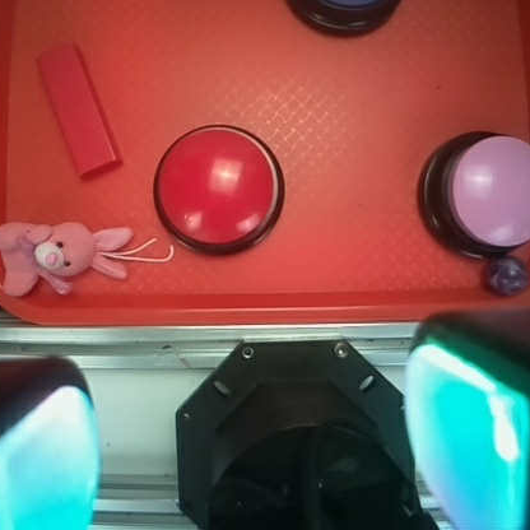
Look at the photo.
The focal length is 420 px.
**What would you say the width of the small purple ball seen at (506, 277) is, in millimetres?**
27 millimetres

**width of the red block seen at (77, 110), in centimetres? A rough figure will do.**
3 centimetres

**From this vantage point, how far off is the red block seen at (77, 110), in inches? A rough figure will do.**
11 inches

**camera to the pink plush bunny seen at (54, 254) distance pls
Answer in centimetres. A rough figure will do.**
27 centimetres

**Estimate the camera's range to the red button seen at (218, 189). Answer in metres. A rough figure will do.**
0.26 metres

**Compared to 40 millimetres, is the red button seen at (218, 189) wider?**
yes

